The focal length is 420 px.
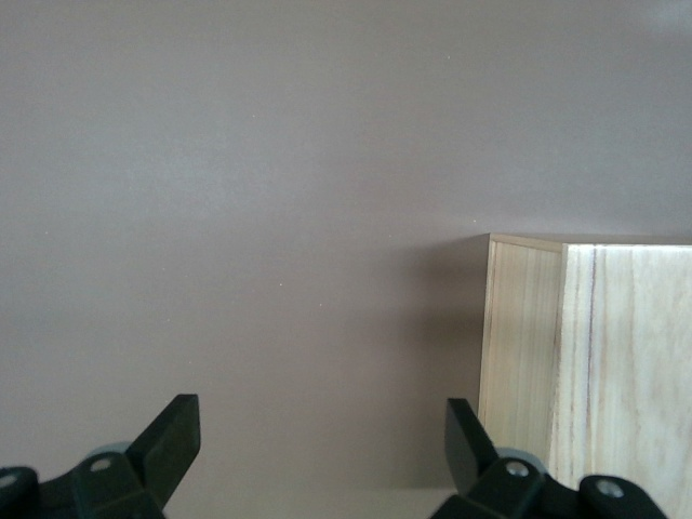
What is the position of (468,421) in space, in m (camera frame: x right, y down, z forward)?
(0.037, 0.048, 0.129)

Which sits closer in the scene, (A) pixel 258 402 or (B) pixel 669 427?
(B) pixel 669 427

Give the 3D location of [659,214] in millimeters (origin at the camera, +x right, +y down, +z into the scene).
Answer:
(472, -75, 633)

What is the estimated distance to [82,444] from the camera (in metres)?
0.641

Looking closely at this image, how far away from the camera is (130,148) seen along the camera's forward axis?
595 mm

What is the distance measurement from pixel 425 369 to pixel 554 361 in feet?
0.782

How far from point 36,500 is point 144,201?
0.571 m

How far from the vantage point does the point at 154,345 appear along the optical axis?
0.628m

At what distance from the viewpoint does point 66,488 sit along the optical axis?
0.102m

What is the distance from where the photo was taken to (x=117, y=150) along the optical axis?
59.5cm

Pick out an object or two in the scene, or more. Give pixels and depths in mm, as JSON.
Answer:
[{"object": "box", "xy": [607, 358], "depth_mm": 430}]

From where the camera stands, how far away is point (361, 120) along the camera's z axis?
60.2cm

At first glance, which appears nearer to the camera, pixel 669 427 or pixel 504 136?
pixel 669 427

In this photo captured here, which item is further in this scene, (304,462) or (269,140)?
(304,462)

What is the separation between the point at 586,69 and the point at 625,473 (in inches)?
21.04

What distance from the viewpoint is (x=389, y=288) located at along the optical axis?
0.631m

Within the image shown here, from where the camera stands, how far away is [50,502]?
10.1 cm

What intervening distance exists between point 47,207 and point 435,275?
0.576 m
